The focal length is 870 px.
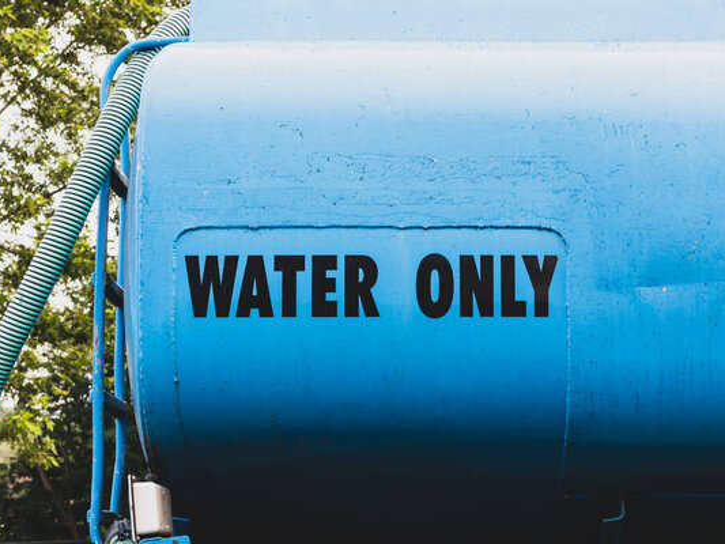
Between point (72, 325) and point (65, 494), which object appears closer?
point (72, 325)

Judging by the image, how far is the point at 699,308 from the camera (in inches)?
91.5

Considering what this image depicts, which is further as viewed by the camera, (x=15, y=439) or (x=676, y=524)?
(x=15, y=439)

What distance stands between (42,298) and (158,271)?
21.1 inches

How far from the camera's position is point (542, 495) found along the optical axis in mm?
2510

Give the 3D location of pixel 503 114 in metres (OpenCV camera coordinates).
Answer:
(0.39, -0.43, 2.41)

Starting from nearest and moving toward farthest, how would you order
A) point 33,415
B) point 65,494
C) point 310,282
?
point 310,282
point 33,415
point 65,494

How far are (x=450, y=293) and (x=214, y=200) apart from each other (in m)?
0.68

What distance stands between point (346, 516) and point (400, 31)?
4.79 ft

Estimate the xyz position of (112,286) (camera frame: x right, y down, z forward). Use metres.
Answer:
(-0.91, 0.05, 3.14)

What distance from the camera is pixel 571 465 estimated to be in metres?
2.44

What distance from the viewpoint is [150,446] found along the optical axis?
244 cm

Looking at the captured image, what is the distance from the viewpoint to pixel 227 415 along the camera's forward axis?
2355mm

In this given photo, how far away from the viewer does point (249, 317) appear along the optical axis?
2321mm

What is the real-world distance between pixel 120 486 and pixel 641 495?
1.70 metres

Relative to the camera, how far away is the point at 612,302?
232cm

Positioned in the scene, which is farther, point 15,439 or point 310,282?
point 15,439

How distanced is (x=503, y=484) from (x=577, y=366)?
0.42 m

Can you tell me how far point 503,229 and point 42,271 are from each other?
1376mm

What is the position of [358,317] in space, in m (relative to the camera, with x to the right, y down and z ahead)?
(-0.01, 0.12, 2.31)

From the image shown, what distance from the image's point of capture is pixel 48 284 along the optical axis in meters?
2.62

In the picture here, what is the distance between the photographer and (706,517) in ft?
8.38

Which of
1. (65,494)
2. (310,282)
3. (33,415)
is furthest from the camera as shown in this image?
(65,494)
